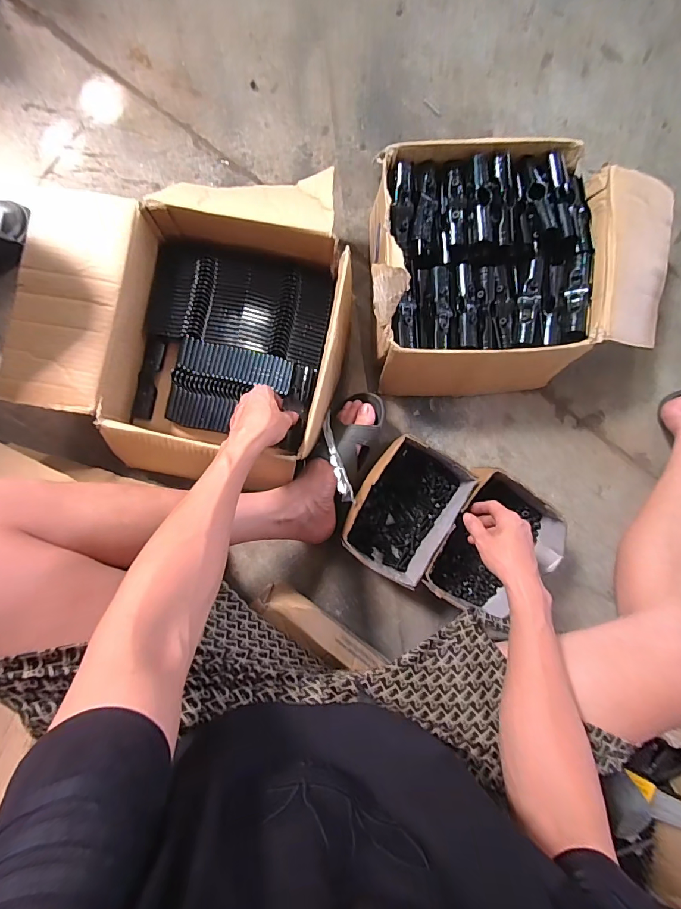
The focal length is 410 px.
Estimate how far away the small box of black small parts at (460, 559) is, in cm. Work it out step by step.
Opposite edges: (519, 482), (460, 609)
Physical size ≈ 22.3 cm
Apparent size = √((519 − 460)² + (609 − 482)²) = 140 px
Distance = focal length × physical size / apparent size = 410 × 22.3 / 140 = 65.3 cm
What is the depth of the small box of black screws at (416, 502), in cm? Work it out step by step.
Opposite edges: (439, 451), (370, 569)
Physical size ≈ 22.1 cm
Apparent size = √((439 − 370)² + (569 − 451)²) = 137 px
Distance = focal length × physical size / apparent size = 410 × 22.1 / 137 = 66.1 cm
